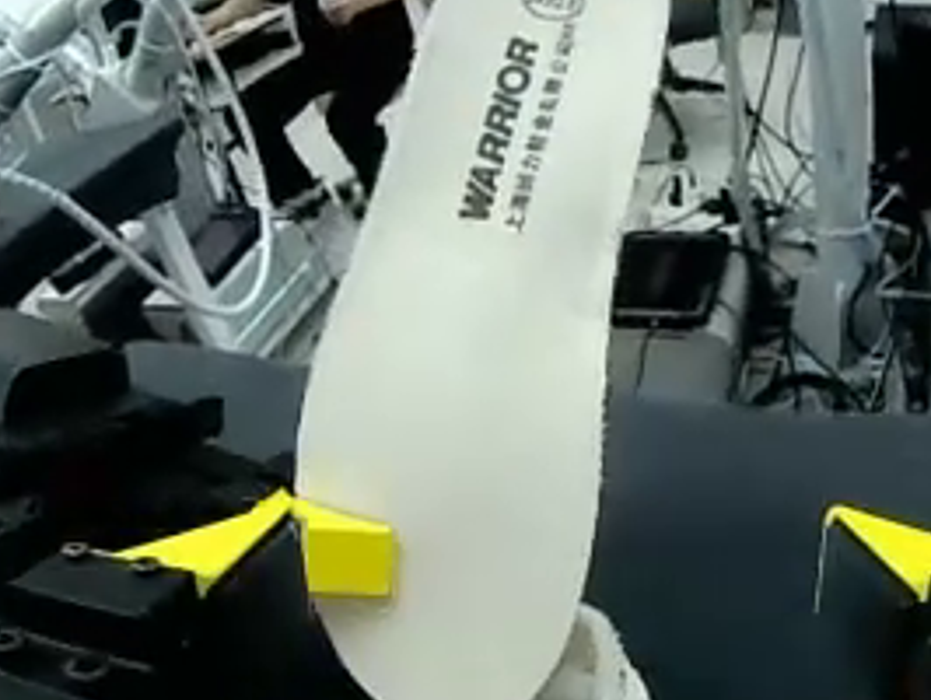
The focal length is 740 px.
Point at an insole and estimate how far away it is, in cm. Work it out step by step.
Position in the image: (456, 407)
Edges: (337, 295), (607, 334)
Size in the image = sqrt((607 - 337)**2 + (334 - 295)**2) = 273 px
Real size ~ 7.4 cm
Depth = focal length * real size / size in the image = 740 * 7.4 / 273 = 20.1 cm
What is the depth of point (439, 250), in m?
0.197
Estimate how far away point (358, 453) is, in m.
0.191
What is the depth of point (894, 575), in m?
0.075
